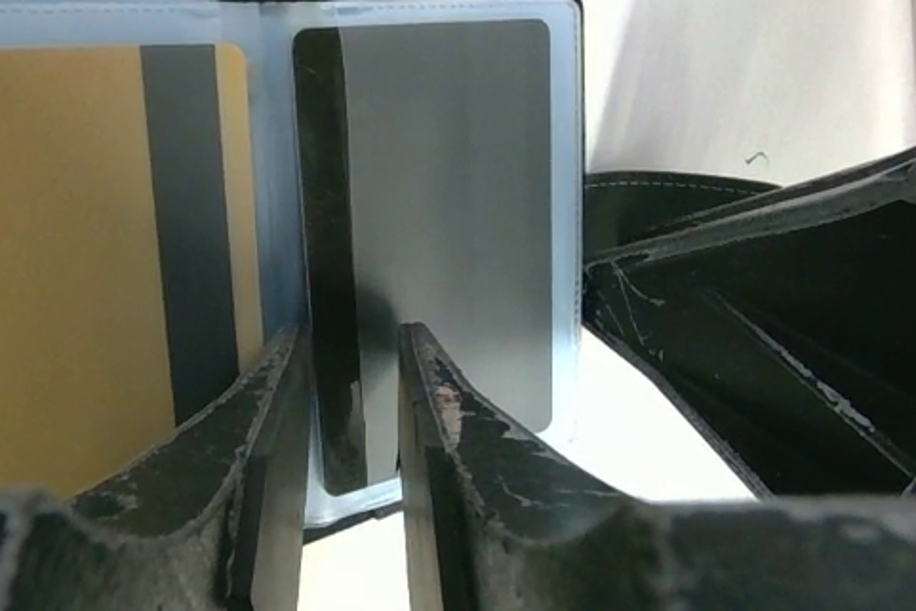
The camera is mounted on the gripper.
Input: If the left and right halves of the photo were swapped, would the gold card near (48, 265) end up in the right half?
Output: Yes
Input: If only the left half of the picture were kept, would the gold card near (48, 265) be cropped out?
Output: No
